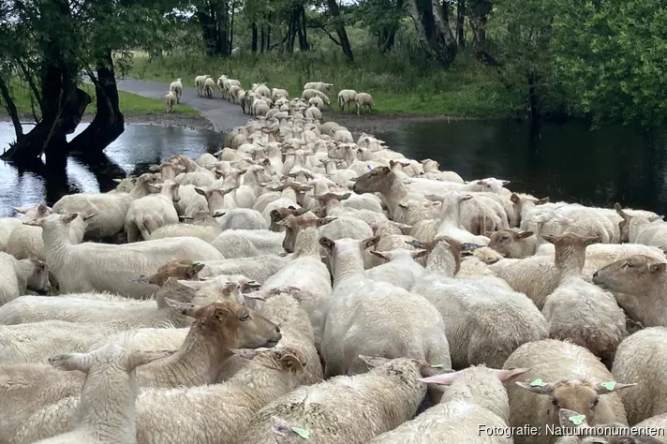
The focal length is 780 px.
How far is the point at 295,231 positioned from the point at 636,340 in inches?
132

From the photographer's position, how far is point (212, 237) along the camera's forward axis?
28.9ft

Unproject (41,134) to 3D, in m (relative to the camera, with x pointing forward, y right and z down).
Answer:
(16.43, -6.12, -1.84)

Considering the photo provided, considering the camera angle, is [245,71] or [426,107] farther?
[245,71]

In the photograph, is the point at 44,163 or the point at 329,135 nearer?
the point at 44,163

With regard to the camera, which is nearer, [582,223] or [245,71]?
[582,223]

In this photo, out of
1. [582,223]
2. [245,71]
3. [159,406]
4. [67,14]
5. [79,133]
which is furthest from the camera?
[245,71]

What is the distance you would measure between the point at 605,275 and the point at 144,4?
490 inches

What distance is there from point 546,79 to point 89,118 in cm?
1357

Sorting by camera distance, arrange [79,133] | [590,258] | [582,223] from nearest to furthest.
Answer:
[590,258]
[582,223]
[79,133]

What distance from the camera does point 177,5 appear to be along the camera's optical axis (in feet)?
54.2

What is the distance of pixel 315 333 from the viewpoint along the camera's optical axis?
617 centimetres

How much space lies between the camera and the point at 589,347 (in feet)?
18.1

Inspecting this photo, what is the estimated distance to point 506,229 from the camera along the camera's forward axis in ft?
31.2

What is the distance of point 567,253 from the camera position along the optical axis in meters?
6.53

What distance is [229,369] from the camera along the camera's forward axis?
4.96 m

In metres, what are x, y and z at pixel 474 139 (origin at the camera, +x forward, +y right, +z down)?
(21.83, 3.92, -2.30)

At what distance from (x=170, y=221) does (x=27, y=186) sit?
6.22 meters

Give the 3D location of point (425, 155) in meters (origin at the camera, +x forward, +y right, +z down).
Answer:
(19.02, 2.24, -1.62)

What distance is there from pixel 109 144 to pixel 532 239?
42.7 feet

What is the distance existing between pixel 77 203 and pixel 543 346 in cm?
683

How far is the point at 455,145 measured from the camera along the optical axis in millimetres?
20637

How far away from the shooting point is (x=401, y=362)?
4.85m
